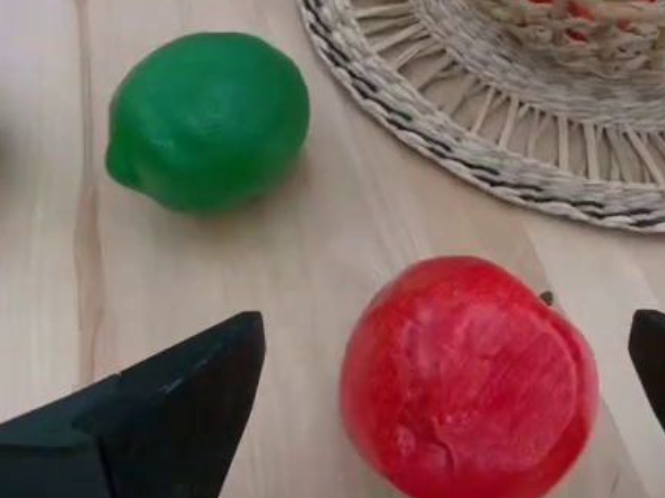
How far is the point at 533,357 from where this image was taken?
127 mm

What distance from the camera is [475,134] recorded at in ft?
0.814

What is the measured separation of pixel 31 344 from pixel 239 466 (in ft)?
0.303

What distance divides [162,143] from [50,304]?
81 millimetres

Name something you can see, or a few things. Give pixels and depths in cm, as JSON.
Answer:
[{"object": "red apple", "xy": [469, 385], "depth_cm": 12.5}]

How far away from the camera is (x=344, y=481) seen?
0.181 metres

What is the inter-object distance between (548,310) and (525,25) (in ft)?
0.543

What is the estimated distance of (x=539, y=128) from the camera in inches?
9.88

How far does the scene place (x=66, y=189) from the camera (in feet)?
0.779

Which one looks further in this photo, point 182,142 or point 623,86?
point 623,86

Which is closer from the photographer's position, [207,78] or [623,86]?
[207,78]

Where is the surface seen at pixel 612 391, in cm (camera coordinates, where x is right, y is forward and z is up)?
(11.5, 19.3, -5.9)

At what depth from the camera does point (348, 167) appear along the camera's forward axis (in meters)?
0.244

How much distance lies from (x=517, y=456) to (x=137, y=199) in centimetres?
18.9

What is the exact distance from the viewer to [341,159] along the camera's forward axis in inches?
9.69

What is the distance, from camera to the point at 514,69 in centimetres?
26.6

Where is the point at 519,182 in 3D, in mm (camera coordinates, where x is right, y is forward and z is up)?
(91, 235, 32)

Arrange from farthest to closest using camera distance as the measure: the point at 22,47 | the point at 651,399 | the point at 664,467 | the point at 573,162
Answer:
the point at 22,47, the point at 573,162, the point at 664,467, the point at 651,399
